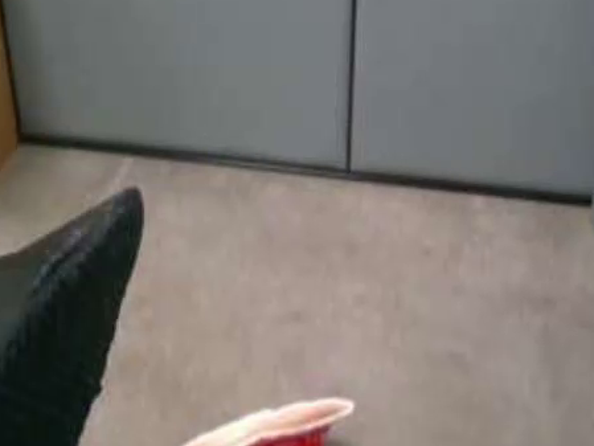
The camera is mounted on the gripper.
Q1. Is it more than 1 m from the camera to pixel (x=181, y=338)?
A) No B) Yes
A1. A

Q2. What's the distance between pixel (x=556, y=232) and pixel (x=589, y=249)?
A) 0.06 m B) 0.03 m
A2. A

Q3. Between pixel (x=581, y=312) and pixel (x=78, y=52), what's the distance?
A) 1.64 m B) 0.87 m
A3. B

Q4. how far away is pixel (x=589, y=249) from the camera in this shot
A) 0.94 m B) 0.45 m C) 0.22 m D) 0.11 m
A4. A

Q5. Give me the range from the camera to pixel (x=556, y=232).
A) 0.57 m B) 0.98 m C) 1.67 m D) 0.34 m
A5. B

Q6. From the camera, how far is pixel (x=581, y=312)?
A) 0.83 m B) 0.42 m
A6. A

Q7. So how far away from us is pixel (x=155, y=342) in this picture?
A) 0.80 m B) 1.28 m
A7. A

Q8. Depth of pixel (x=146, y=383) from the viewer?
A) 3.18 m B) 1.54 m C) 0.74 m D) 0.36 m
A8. C

